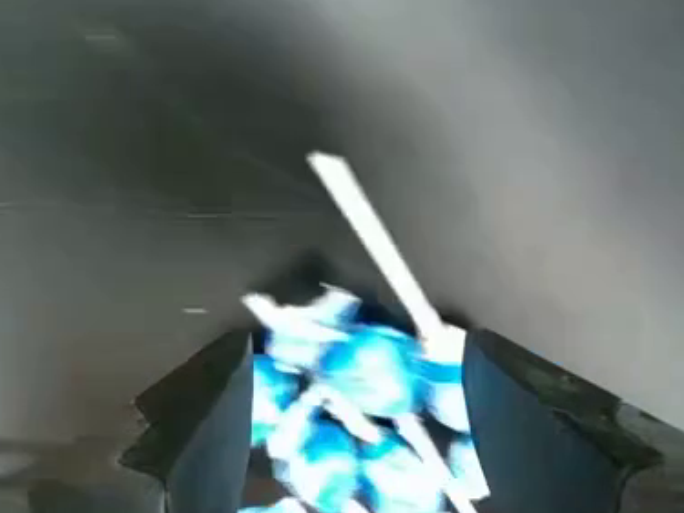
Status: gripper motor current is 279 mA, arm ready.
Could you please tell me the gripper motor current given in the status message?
The gripper motor current is 279 mA.
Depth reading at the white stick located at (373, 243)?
134 millimeters
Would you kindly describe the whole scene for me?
A cluster of bright blue and white items with white stick-like pieces sits between two dark gripper jaws at the bottom of the view. One long white stick extends up and to the left from the cluster. The background is a mostly bare, dark grey surface with a lighter sheen toward the right.
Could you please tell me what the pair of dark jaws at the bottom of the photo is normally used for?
Gripping and holding objects
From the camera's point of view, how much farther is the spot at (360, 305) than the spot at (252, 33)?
26 millimeters
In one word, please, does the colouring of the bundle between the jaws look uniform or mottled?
Mottled
